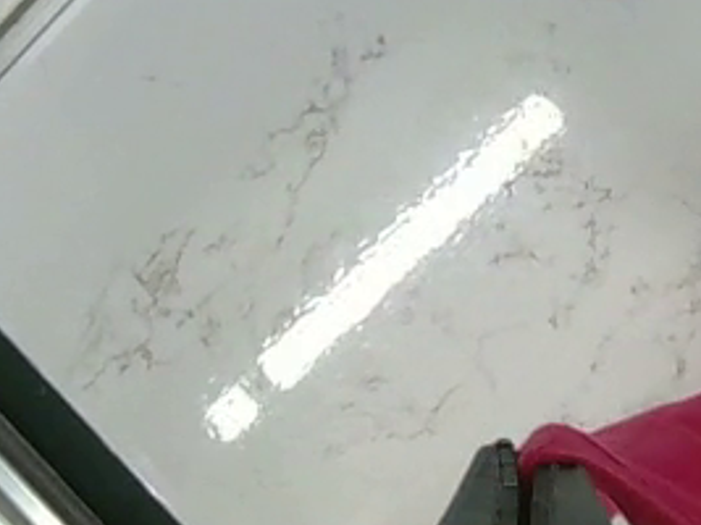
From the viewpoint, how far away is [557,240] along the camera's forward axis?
0.385 metres

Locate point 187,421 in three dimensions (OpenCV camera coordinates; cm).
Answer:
(-6.4, 6.5, 43.2)

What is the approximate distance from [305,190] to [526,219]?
0.282 ft

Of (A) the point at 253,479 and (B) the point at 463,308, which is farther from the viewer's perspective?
(A) the point at 253,479

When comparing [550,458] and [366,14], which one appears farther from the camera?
[366,14]

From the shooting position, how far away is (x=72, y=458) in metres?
0.453

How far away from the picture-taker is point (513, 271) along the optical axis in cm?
39.1

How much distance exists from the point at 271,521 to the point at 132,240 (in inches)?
4.94

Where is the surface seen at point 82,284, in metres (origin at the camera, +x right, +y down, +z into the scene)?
(-0.105, 0.010, 0.438)

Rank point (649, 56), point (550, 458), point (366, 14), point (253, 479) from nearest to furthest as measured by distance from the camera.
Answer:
point (550, 458) < point (649, 56) < point (366, 14) < point (253, 479)

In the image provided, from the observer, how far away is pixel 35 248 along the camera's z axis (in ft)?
1.448

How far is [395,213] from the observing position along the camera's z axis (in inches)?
15.79

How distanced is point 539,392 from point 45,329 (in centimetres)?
20.2

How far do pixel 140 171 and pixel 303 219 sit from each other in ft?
0.221

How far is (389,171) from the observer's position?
1.312ft

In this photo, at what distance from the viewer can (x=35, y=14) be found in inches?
17.72

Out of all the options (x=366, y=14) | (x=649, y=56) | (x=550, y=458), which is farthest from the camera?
(x=366, y=14)

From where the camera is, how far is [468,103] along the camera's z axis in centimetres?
38.9

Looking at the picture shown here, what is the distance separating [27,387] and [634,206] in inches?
10.31

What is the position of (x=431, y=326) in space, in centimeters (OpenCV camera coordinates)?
(3.2, 2.5, 40.1)

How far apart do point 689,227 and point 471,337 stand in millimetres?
93

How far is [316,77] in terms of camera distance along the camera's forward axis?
0.404m

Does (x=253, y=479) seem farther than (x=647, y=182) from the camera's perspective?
Yes
